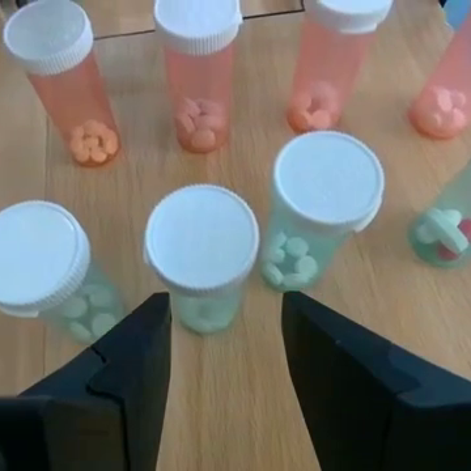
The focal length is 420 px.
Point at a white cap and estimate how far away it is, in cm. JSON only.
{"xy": [203, 234], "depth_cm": 9.6}
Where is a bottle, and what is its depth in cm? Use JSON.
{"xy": [37, 275], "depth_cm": 9.5}
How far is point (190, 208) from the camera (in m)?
0.099
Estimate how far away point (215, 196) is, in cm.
10.0
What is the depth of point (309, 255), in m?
0.135
